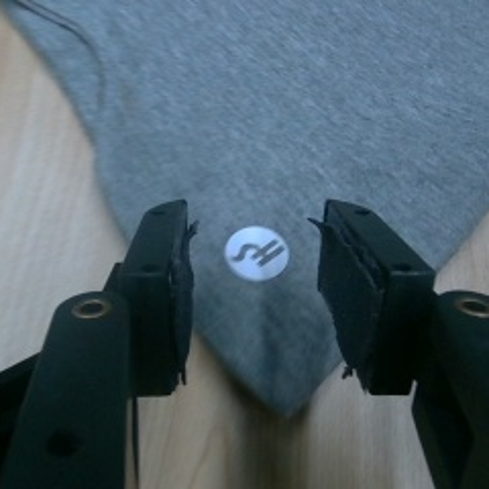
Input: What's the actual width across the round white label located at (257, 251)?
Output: approximately 0.018 m
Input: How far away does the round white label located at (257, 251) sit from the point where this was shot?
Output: approximately 0.127 m
